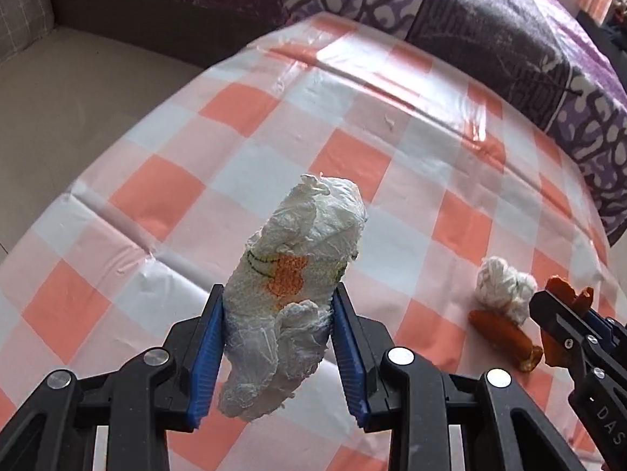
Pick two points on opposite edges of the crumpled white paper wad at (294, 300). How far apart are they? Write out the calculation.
Physical size ≈ 3.3 cm
Opposite edges: (229, 278), (330, 312)
Size in pixels = √((330 − 229)² + (312 − 278)²) = 107 px
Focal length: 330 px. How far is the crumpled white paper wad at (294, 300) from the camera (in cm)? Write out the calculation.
Distance from the camera = focal length × physical size ÷ size in pixels = 330 × 3.3 ÷ 107 = 10.2 cm
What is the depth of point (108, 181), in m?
0.23
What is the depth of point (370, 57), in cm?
35.4
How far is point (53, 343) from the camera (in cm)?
16.9
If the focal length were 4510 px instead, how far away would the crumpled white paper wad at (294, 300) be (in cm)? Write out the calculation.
Distance from the camera = focal length × physical size ÷ size in pixels = 4510 × 3.3 ÷ 107 = 139.1 cm
